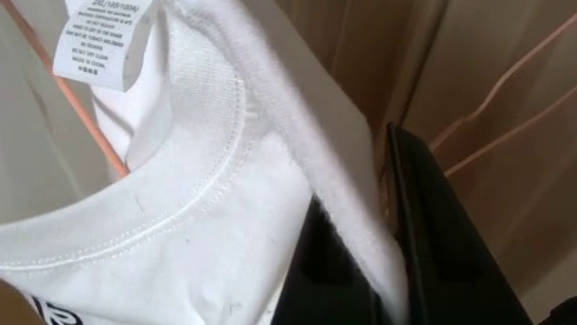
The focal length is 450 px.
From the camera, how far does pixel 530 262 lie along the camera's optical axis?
0.849 meters

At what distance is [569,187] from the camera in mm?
702

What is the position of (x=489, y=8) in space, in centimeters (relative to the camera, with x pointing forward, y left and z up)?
(67.6, -32.3, 24.8)

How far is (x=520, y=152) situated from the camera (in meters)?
0.755

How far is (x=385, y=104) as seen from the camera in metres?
0.991

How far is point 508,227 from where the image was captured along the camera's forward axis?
865 mm

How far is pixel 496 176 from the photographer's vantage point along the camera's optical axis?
32.63 inches

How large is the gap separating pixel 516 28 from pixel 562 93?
0.124 m

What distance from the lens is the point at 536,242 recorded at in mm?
815

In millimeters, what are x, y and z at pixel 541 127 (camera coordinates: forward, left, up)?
(698, -427, 58)

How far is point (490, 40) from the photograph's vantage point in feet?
2.299

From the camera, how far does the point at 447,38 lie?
0.760 metres

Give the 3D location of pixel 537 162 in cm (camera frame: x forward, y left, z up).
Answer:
(73.5, -44.2, -0.1)
